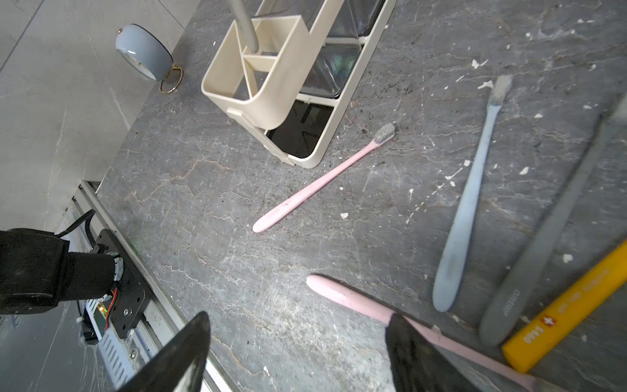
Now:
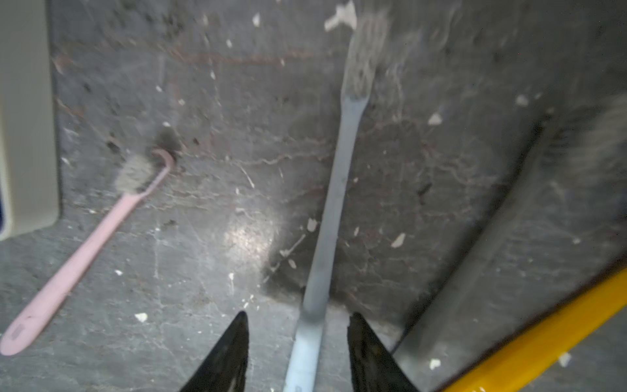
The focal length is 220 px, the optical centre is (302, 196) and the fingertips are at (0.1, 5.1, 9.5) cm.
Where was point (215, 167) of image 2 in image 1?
[414, 137]
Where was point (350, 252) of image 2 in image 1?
[492, 177]
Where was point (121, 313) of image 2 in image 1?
[332, 212]
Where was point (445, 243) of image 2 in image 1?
[557, 172]
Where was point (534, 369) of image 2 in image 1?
out of view
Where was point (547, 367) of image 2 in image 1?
out of view
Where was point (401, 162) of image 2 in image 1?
[521, 133]
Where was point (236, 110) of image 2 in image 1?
[431, 116]
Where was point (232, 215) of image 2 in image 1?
[419, 158]
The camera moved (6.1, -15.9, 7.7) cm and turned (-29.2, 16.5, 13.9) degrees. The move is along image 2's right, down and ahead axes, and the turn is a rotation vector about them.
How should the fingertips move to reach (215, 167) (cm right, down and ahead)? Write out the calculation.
Same point in image 1: (414, 137)
Lens distortion: small
With the camera's turn undone = (414, 137) rotated by (29.2, -16.5, -13.9) degrees = (330, -29)
Shift in y = -29 − 167 = -196 px
Pixels from centre = -29 − 196 = -225 px
Depth = (focal length × move down − pixels from centre × move ahead) ÷ shift = (220 × (-15.9) − (-225) × 7.7) ÷ (-196) = (-3498 − (-1732.5)) ÷ (-196) = -1765.5 ÷ (-196) = 9.0 cm
Right of the camera = (x − centre x) × depth ÷ focal length = (215 − 302) × 9.0 ÷ 220 = -3.6 cm
Down from the camera = (y − centre y) × depth ÷ focal length = (167 − 196) × 9.0 ÷ 220 = -1.2 cm
From the fingertips = (right, down, depth) − fingertips = (-3.6, -1.2, 9.0) − (0.1, 5.1, 9.5) = (-3.7, -6.3, -0.5) cm
Would the fingertips close on that exact spot? no
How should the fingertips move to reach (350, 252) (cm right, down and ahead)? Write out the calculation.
Same point in image 1: (492, 177)
Lens distortion: small
With the camera's turn undone = (492, 177) rotated by (29.2, -16.5, -13.9) degrees = (407, 21)
Shift in y = 21 − 252 = -231 px
Pixels from centre = 21 − 196 = -175 px
Depth = (focal length × move down − pixels from centre × move ahead) ÷ shift = (220 × (-15.9) − (-175) × 7.7) ÷ (-231) = (-3498 − (-1347.5)) ÷ (-231) = -2150.5 ÷ (-231) = 9.3 cm
Right of the camera ≈ 2.1 cm
Down from the camera ≈ 2.2 cm
From the fingertips = (right, down, depth) − fingertips = (2.1, 2.2, 9.3) − (0.1, 5.1, 9.5) = (2.0, -2.9, -0.2) cm
Would the fingertips close on that exact spot? no
